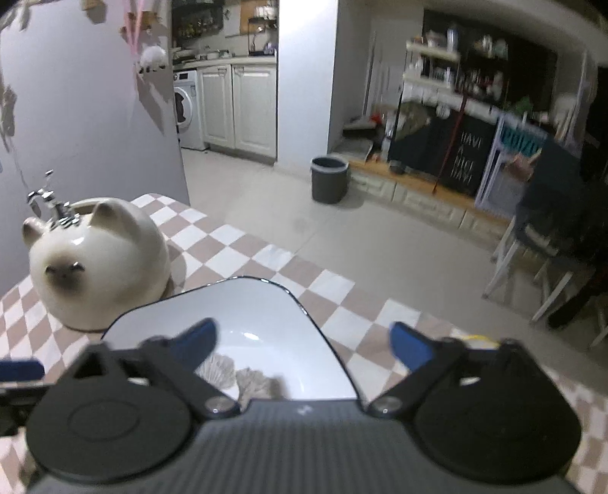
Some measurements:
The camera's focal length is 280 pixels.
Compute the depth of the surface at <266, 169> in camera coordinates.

219 cm

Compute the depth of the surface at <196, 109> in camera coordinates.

228 cm

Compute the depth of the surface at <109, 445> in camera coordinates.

4 cm

